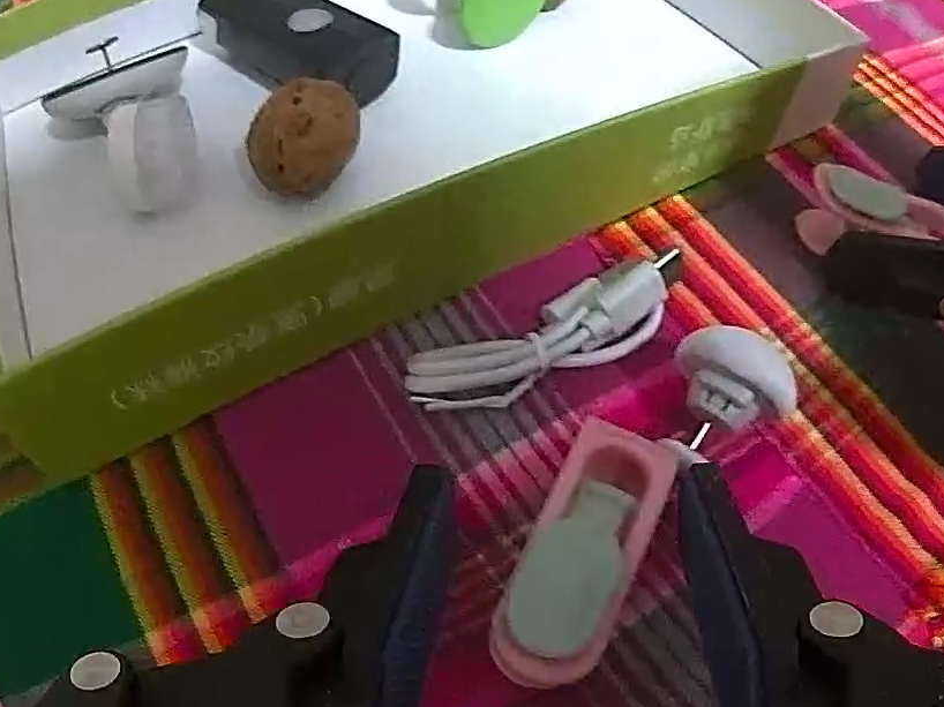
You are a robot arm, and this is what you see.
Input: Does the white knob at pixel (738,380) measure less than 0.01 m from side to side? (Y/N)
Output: N.
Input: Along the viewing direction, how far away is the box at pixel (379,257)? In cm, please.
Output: 12.8 cm.
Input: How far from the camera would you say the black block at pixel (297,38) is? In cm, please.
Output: 17.3 cm.
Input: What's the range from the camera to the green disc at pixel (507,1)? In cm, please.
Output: 20.6 cm.
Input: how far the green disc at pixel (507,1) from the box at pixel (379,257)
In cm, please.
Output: 11.6 cm.
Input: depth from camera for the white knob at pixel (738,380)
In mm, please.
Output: 128 mm.
